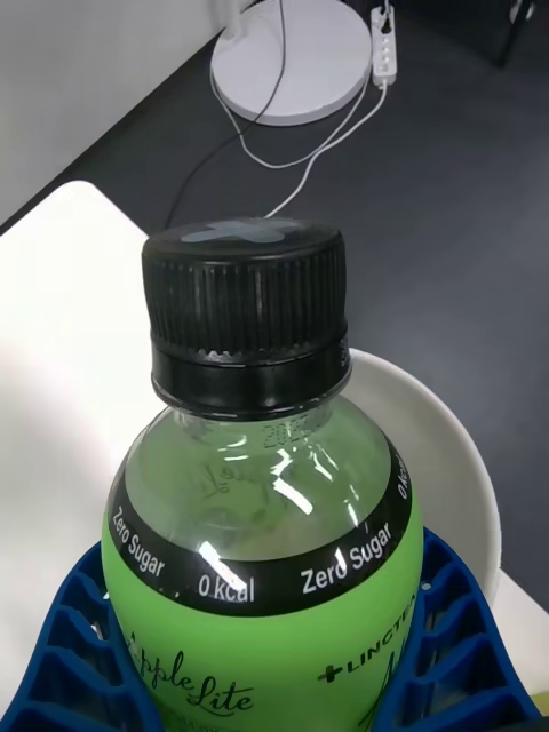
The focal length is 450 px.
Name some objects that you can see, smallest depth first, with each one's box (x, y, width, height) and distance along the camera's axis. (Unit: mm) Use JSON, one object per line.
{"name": "white bowl", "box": [344, 349, 157, 254], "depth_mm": 273}
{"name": "white cable", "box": [209, 69, 160, 100], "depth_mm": 1521}
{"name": "white round lamp base", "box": [212, 0, 160, 126], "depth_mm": 1557}
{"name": "white power strip", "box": [371, 6, 26, 81], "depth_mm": 1560}

